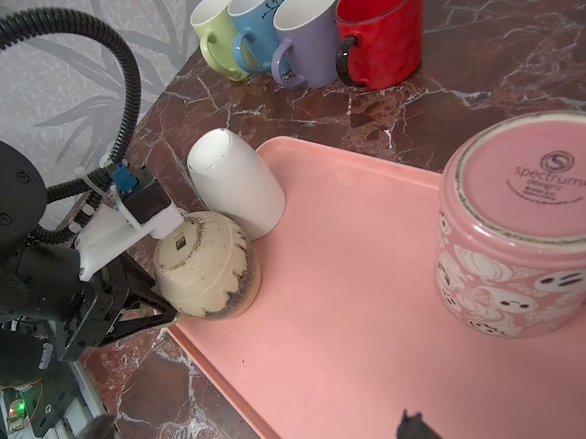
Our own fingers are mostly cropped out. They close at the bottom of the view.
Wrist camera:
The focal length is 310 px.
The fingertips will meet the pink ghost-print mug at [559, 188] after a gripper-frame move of fourteen centimetres right, five centimetres up and eight centimetres forward.
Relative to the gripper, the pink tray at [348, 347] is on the right.
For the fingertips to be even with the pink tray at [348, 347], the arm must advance fourteen centimetres.
